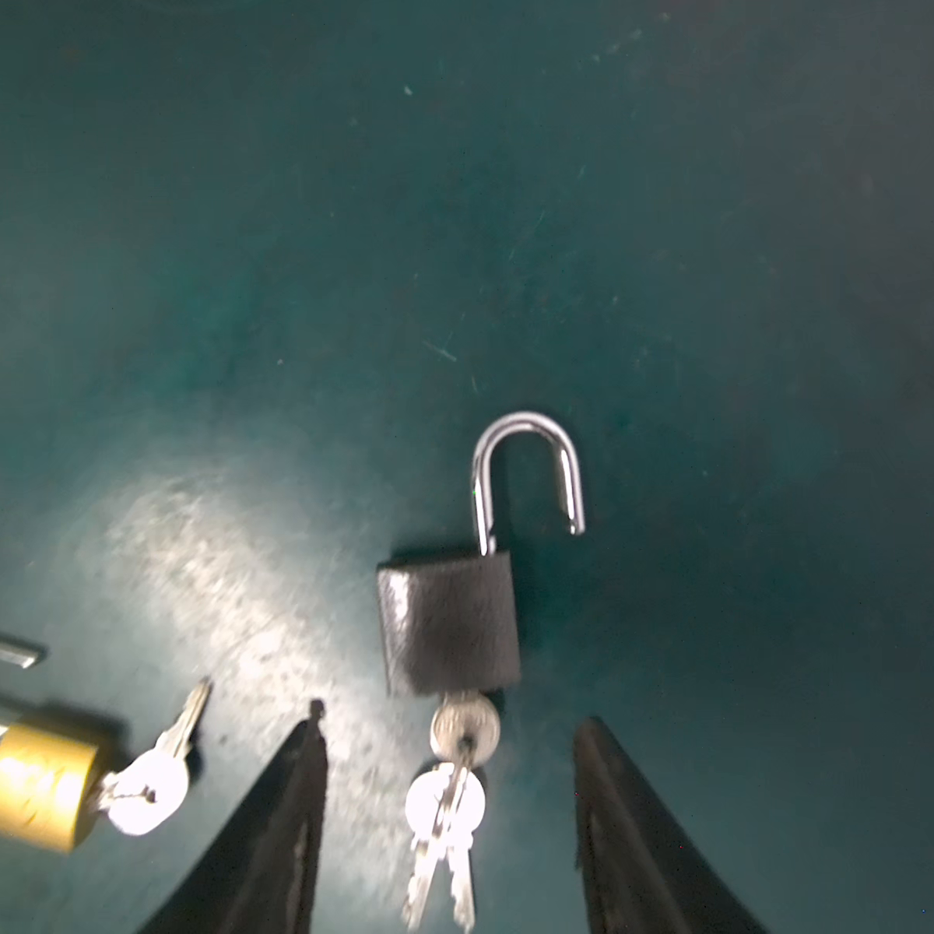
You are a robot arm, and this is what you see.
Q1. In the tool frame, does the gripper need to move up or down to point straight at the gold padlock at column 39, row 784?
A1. Move the gripper down.

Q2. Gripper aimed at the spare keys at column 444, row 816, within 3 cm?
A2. nope

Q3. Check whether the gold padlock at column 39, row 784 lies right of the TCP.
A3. nope

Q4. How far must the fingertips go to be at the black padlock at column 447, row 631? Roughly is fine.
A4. It measures 3 cm.

